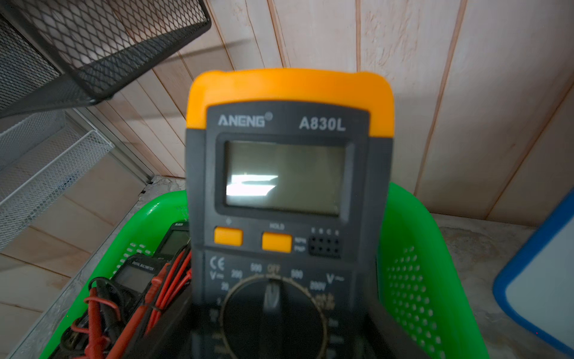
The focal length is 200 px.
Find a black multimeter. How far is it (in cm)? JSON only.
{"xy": [290, 142], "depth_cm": 6.4}
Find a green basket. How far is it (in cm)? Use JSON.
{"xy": [421, 293], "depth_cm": 15.6}
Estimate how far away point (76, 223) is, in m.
0.442
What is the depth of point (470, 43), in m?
0.162
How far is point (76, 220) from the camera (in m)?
0.442
